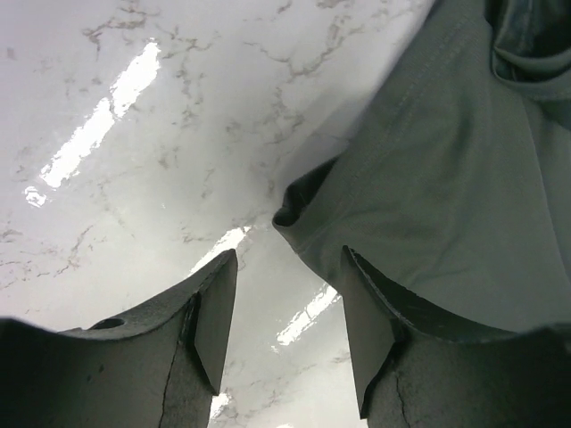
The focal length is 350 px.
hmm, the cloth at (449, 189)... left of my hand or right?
Right.
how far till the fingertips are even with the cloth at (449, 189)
0.053 metres.
